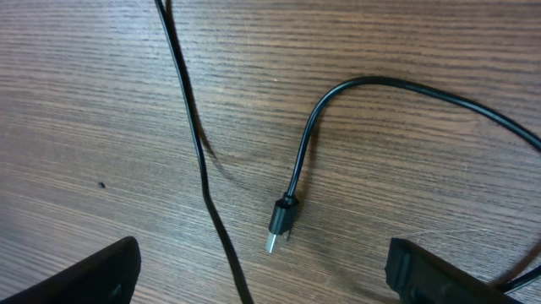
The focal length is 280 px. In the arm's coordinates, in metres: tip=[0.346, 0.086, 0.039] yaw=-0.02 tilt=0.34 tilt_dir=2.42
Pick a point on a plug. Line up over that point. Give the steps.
Plug: at (286, 206)
Spot straight below the gripper: (290, 204)
Offset right in the picture ≈ -0.002 m
Offset up in the picture ≈ -0.001 m
Picture right, in the arm's axes = (cos(yaw), sin(yaw)) = (cos(-0.02), sin(-0.02)) = (1.000, -0.020)
Picture up, in the arm's axes = (-sin(yaw), cos(yaw)) = (0.020, 1.000)
Move = offset right × picture right + offset up × picture up = -0.002 × (1.000, -0.020) + (-0.001) × (0.020, 1.000) = (-0.002, -0.001) m
New position = tip + move = (0.346, 0.086) + (-0.002, -0.001) = (0.344, 0.085) m
Length of the move = √((-0.002)² + (-0.001)²) = 0.002 m
Lined up before moving (within 0.02 m)? 0.002 < 0.02, so yes
